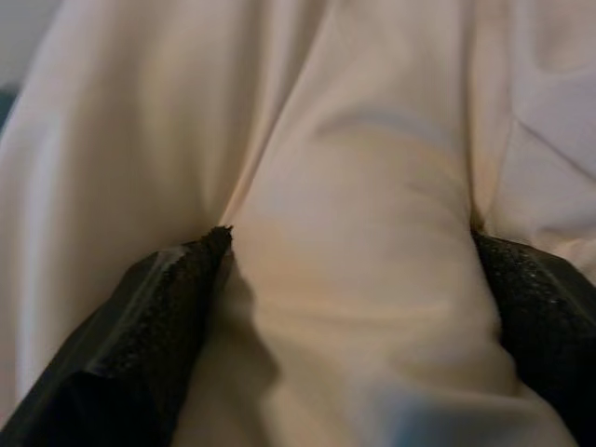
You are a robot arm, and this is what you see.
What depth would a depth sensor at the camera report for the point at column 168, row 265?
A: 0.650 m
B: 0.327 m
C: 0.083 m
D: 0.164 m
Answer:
C
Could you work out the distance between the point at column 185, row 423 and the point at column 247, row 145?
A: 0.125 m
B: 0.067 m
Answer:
B
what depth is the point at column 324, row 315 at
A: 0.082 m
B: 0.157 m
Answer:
A
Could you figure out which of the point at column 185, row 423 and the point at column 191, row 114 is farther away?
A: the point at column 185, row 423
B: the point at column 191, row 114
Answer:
B
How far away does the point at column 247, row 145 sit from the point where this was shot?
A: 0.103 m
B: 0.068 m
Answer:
A
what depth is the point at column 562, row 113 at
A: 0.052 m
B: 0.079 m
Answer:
B
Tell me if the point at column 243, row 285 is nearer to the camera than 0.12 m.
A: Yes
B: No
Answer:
A
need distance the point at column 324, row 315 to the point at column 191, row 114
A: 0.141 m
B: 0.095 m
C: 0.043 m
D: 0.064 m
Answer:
D
